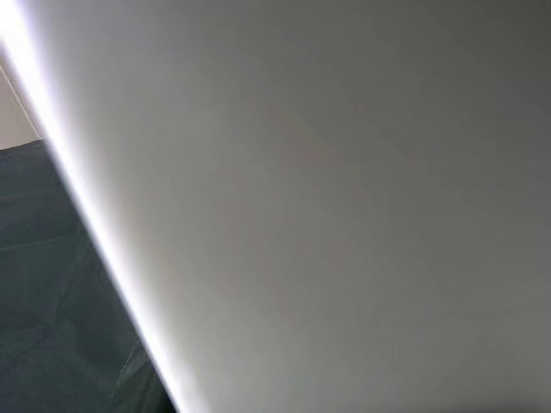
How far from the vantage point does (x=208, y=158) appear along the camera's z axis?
6.3 cm

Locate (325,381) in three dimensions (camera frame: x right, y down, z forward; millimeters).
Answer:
(11, 40, 81)

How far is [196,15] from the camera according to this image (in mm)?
52

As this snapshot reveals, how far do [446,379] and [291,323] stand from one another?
3.7 cm

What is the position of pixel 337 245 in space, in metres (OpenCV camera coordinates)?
(0.011, 0.007, 0.066)

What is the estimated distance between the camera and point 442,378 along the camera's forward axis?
7.7cm

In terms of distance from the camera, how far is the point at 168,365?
3.19 inches

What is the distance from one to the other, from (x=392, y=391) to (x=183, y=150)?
7.1cm

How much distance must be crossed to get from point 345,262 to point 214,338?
3.5 cm

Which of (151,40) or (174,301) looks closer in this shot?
(151,40)

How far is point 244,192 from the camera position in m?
0.064

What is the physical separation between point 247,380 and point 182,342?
0.019 metres

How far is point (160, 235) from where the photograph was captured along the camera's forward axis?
7.0 cm

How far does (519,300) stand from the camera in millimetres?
66

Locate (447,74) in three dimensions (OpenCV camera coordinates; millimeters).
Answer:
(25, -20, 52)

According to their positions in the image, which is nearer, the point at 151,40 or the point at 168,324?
the point at 151,40

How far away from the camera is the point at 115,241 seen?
0.072 meters

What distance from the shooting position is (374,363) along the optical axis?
0.250 ft

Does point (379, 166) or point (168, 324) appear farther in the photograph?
point (168, 324)

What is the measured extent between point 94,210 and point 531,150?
8.2 centimetres

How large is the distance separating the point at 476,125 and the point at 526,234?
23mm
